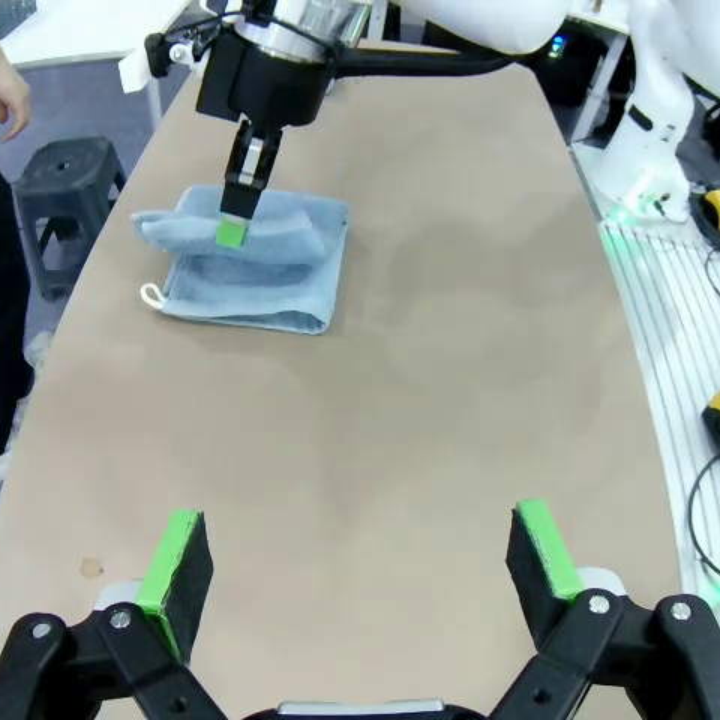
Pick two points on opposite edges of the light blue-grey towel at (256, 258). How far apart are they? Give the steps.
Real size: about 18.0 cm
Endpoints: (156, 246), (339, 268)
Apparent size = sqrt((339 - 156)^2 + (268 - 246)^2) = 184 px
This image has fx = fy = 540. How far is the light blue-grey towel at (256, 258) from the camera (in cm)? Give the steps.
Distance = focal length * real size / apparent size = 540 * 18.0 / 184 = 52.8 cm
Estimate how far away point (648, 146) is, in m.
0.794
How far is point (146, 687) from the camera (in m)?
0.075
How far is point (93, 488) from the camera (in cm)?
40.0
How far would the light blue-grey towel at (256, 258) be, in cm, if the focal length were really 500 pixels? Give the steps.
Distance = focal length * real size / apparent size = 500 * 18.0 / 184 = 48.9 cm
